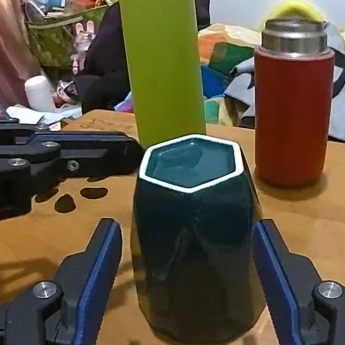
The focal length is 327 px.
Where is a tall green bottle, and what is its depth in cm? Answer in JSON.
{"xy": [161, 61], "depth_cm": 25.3}
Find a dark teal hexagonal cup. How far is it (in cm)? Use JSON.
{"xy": [196, 245], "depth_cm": 12.0}
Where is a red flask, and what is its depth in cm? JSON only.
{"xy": [292, 109], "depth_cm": 22.1}
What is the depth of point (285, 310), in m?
0.074
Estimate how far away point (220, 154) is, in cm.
13.7
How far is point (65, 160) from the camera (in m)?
0.129
